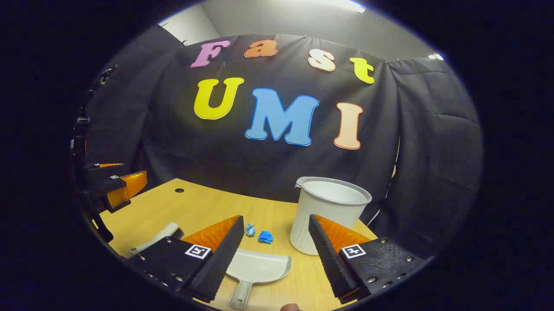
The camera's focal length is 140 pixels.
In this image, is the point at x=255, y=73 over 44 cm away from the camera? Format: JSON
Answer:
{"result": true}
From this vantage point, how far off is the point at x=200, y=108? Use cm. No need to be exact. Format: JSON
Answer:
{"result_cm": 65}
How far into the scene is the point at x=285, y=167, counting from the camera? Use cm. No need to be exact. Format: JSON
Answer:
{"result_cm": 71}
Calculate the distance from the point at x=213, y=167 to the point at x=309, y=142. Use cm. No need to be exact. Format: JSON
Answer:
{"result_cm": 54}
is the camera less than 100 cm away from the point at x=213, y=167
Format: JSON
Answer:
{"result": true}
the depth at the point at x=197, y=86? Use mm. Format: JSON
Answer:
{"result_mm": 625}
